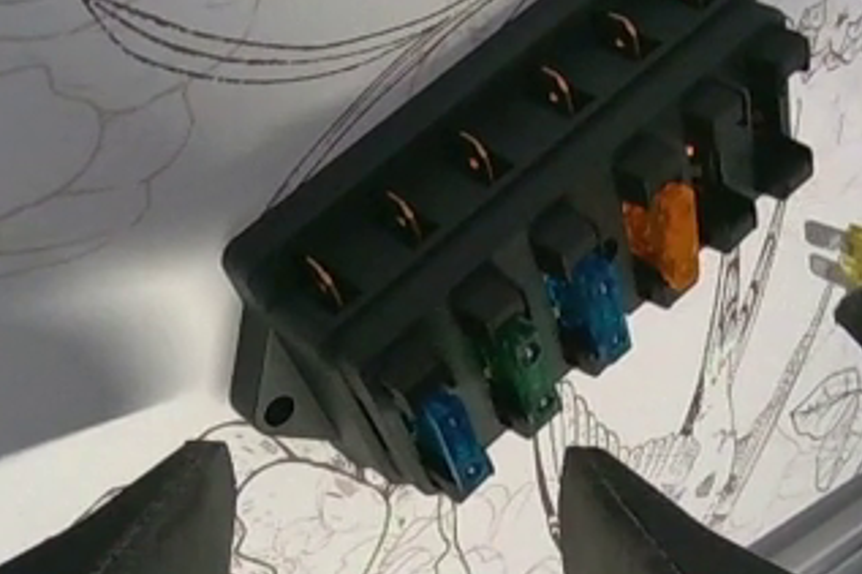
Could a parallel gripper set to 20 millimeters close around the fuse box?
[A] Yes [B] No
[B] No
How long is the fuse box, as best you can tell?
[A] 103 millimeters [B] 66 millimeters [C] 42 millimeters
[A] 103 millimeters
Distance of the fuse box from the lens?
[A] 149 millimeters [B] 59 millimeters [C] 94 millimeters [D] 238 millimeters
[A] 149 millimeters
